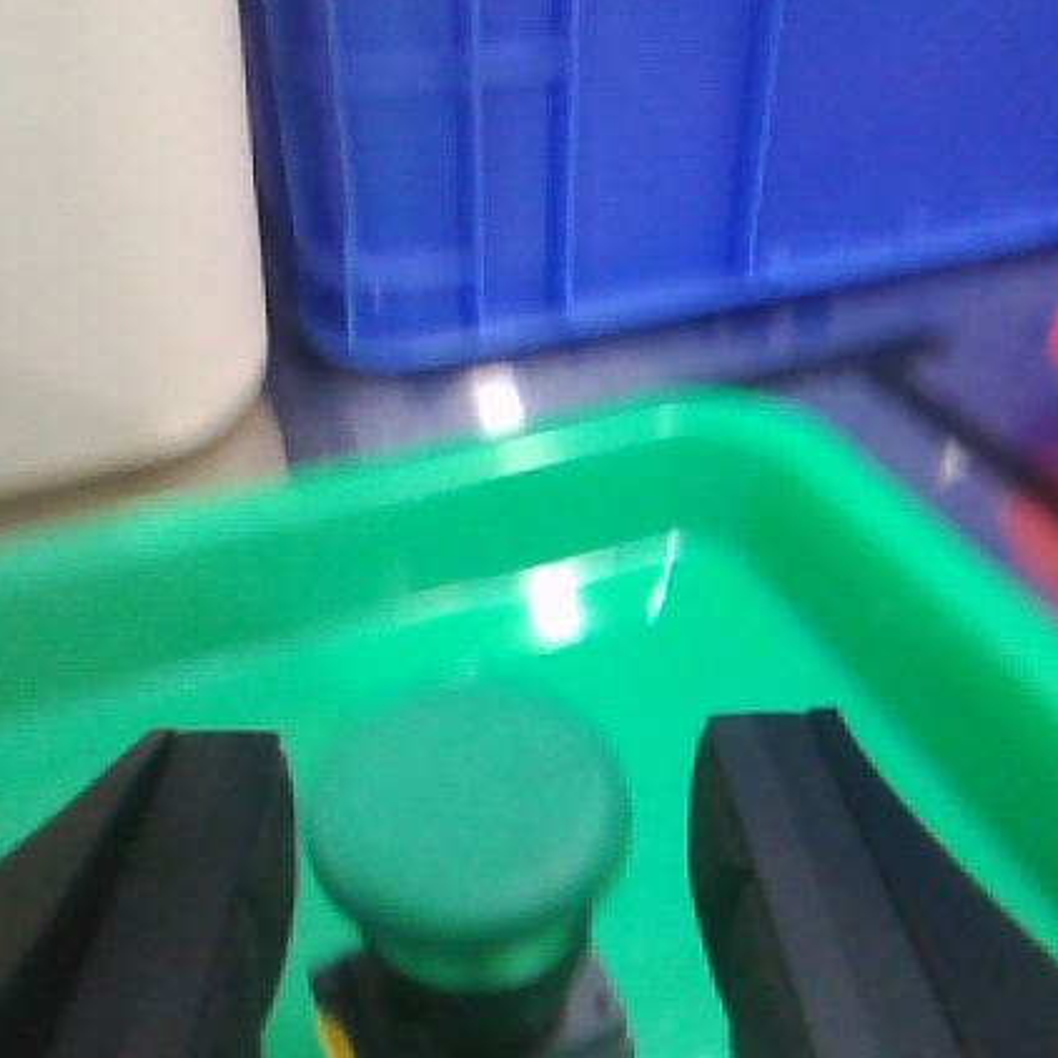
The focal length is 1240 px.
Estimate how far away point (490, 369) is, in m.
0.39
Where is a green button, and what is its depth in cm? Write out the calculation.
Pixel: (472, 818)
Opposite edges: (361, 929), (598, 732)
Span in pixels = sqrt((598 - 361)^2 + (929 - 732)^2) = 308 px
True span ≈ 3.6 cm
Depth = focal length * true span / span in pixels = 1240 * 3.6 / 308 = 14.5 cm
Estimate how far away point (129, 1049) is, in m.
0.08
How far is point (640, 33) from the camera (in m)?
0.35
